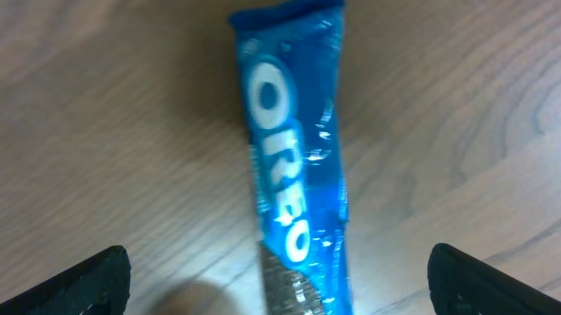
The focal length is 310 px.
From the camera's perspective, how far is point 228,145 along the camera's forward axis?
17.1 centimetres

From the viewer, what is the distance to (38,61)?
0.165m

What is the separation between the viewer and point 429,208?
0.176 m

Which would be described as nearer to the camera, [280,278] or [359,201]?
[280,278]

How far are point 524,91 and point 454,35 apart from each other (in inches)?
2.01

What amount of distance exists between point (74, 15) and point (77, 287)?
0.155 metres

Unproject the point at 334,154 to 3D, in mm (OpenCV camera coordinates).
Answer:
(24, -2, 140)

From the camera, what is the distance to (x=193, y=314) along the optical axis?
0.175 m

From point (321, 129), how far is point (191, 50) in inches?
3.45

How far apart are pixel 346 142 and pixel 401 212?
0.166ft

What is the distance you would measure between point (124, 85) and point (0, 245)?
11.4cm

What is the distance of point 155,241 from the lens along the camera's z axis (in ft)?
0.564

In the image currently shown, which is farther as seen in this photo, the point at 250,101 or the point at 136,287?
the point at 136,287

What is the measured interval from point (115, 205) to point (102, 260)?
0.096 m

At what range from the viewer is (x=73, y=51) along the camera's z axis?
0.542 feet

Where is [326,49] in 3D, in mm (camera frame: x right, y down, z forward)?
(20, -47, 134)

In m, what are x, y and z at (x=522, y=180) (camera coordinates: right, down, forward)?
(0.138, 0.013, 0.177)

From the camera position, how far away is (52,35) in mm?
165

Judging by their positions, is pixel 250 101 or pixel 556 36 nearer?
pixel 250 101

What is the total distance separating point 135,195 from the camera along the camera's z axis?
170 millimetres

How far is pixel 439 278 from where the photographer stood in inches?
3.49
